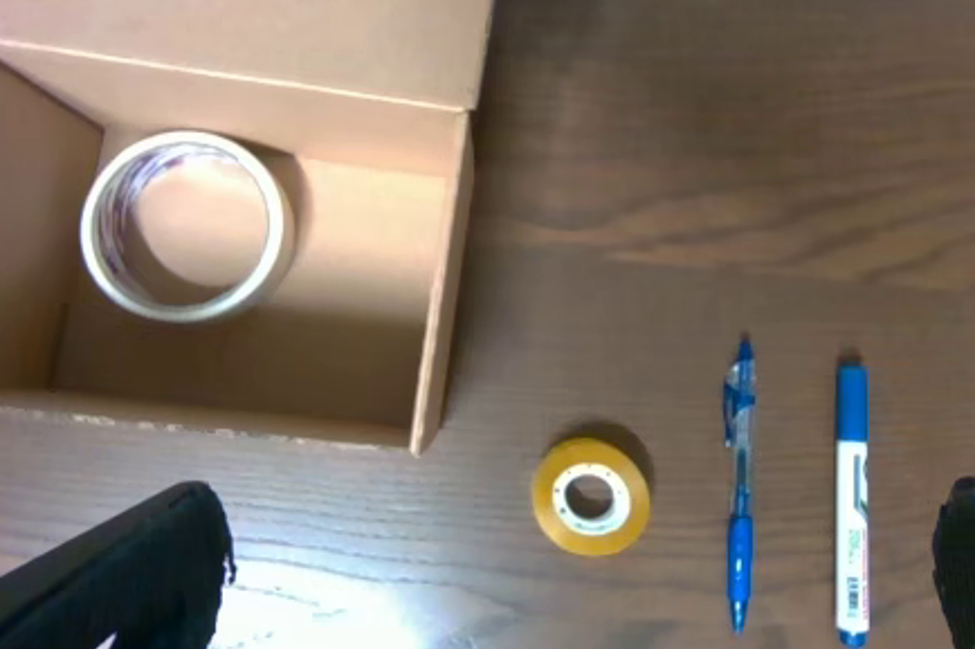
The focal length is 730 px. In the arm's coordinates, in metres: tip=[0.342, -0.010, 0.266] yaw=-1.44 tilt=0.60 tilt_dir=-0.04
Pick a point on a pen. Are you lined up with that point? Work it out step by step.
Pen: pixel (740, 391)
Spot straight below the gripper: (514, 428)
Offset right in the image ~ 0.115 m
Offset up in the image ~ 0.020 m
Image right, in the arm's axes = (cos(yaw), sin(yaw)) = (cos(-1.44), sin(-1.44)) = (0.130, -0.991)
Image up, in the arm's axes = (-sin(yaw), cos(yaw)) = (0.991, 0.130)
Move = offset right * image right + offset up * image up = 0.115 * (0.130, -0.991) + 0.020 * (0.991, 0.130) = (0.035, -0.111) m
Target = tip + move = (0.342, -0.010) + (0.035, -0.111) = (0.377, -0.121) m
Length of the move = sqrt(0.035**2 + (-0.111)**2) = 0.116 m
Lined up (within 0.02 m)? 0.116 >= 0.02, so no
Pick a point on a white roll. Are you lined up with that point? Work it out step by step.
White roll: pixel (165, 151)
Spot straight below the gripper: (514, 428)
Offset right in the image ~ -0.174 m
Offset up in the image ~ 0.133 m
Image right, in the arm's axes = (cos(yaw), sin(yaw)) = (cos(-1.44), sin(-1.44)) = (0.130, -0.991)
Image up, in the arm's axes = (-sin(yaw), cos(yaw)) = (0.991, 0.130)
Move = offset right * image right + offset up * image up = -0.174 * (0.130, -0.991) + 0.133 * (0.991, 0.130) = (0.109, 0.190) m
Target = tip + move = (0.342, -0.010) + (0.109, 0.190) = (0.451, 0.180) m
Length of the move = sqrt(0.109**2 + 0.190**2) = 0.219 m
Lined up (within 0.02 m)? 0.219 >= 0.02, so no
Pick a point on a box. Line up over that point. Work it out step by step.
Box: pixel (245, 5)
Spot straight below the gripper: (514, 428)
Offset right in the image ~ -0.113 m
Offset up in the image ~ 0.169 m
Image right, in the arm's axes = (cos(yaw), sin(yaw)) = (cos(-1.44), sin(-1.44)) = (0.130, -0.991)
Image up, in the arm's axes = (-sin(yaw), cos(yaw)) = (0.991, 0.130)
Move = offset right * image right + offset up * image up = -0.113 * (0.130, -0.991) + 0.169 * (0.991, 0.130) = (0.153, 0.134) m
Target = tip + move = (0.342, -0.010) + (0.153, 0.134) = (0.495, 0.124) m
Length of the move = sqrt(0.153**2 + 0.134**2) = 0.203 m
Lined up to begin with (within 0.02 m)? 0.203 >= 0.02, so no
